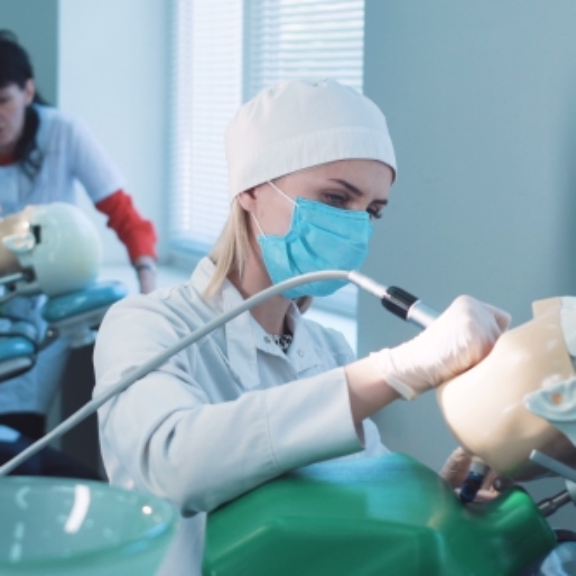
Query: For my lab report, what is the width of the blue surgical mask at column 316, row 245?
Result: 0.6 feet
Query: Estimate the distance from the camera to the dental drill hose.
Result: 7.4 feet
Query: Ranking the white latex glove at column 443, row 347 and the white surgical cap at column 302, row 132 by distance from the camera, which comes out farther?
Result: The white surgical cap
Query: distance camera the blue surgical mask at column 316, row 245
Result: 8.3 feet
